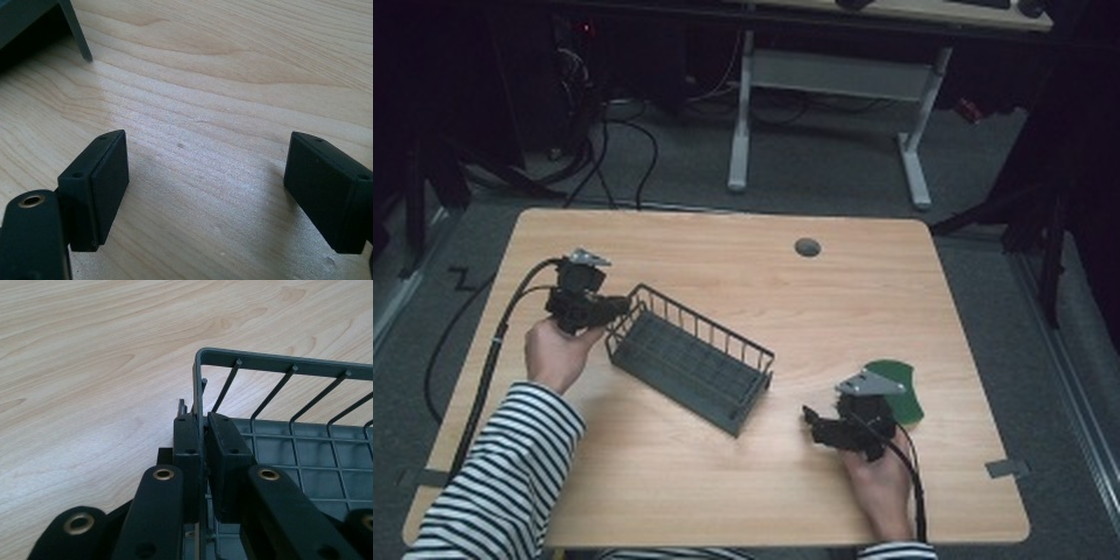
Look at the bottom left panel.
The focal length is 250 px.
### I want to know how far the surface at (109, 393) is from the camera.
21.3 cm

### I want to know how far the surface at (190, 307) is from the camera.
27.2 cm

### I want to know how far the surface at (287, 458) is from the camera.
18.6 cm

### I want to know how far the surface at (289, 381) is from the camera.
24.7 cm

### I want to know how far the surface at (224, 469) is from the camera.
7.8 cm

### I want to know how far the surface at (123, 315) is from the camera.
25.4 cm

